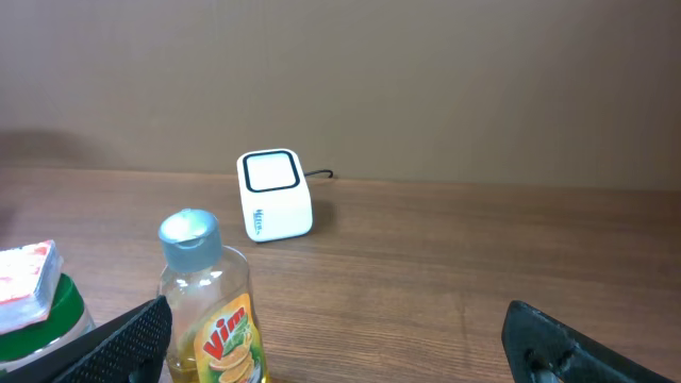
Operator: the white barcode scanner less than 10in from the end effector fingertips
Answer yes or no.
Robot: No.
